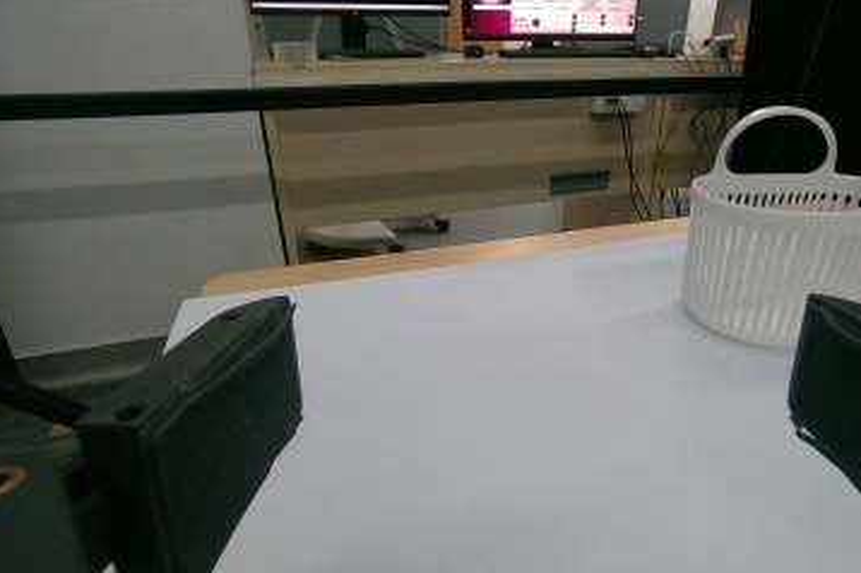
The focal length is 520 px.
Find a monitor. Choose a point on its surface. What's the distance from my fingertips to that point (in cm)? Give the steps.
Where the fingertips would meet: at (531, 319), depth ≈ 11.4 cm
Monitor: at (539, 20), depth ≈ 172.0 cm
Ahead = object depth − fingertip depth = 172.0 − 11.4 = 160.6 cm
Right of the fingertips ≈ 16.6 cm
Down from the fingertips ≈ -88.1 cm
Distance = √(ahead² + right² + down²) = √(160.6² + 16.6² + (-88.1)²) = 183.9 cm
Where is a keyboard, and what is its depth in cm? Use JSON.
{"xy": [619, 54], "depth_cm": 165.0}
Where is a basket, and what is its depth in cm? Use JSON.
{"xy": [794, 234], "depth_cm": 30.1}
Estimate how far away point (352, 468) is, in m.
0.248
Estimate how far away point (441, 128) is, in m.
1.450
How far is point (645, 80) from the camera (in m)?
1.252
